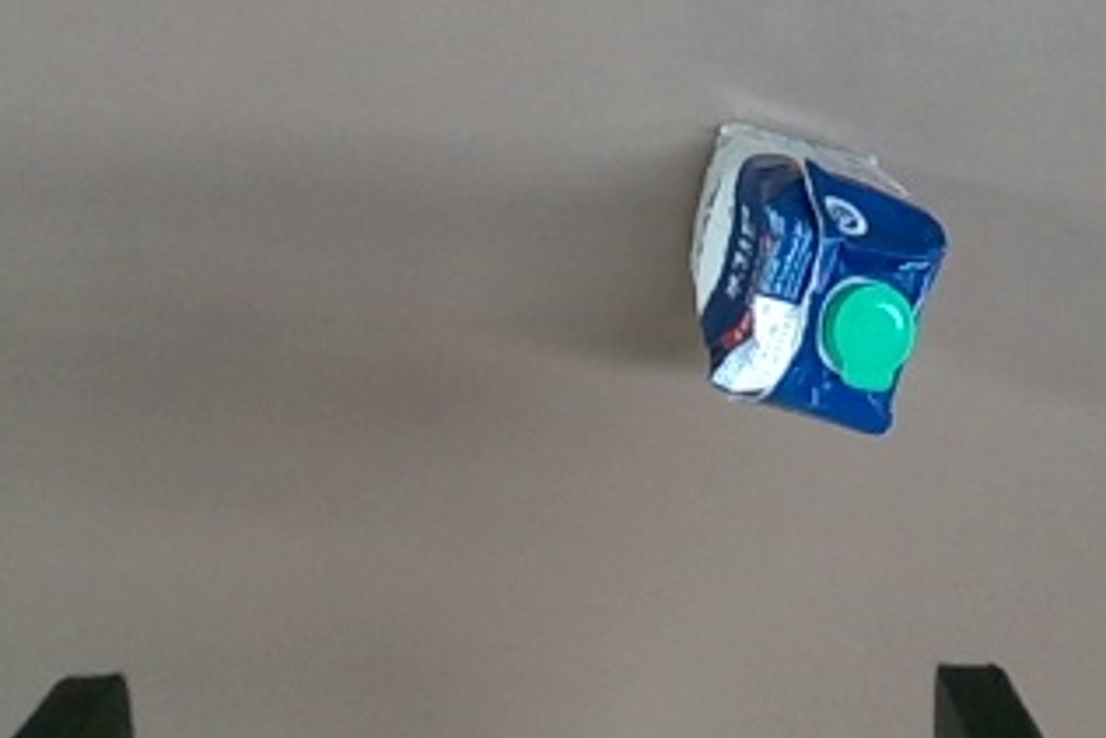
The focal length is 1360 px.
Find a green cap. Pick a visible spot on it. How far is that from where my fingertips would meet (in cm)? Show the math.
Where the fingertips would meet: pixel (535, 690), depth ≈ 16.4 cm
Green cap: pixel (869, 323), depth ≈ 44.6 cm
Forward = object depth - fingertip depth = 44.6 - 16.4 = 28.2 cm
Right of the fingertips ≈ 9.1 cm
Down from the fingertips ≈ -1.8 cm
Total distance = sqrt(forward^2 + right^2 + down^2) = sqrt(28.2^2 + 9.1^2 + (-1.8)^2) = 29.7 cm
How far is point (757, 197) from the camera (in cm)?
49.3
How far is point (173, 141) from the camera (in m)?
0.64
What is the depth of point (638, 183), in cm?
63.8
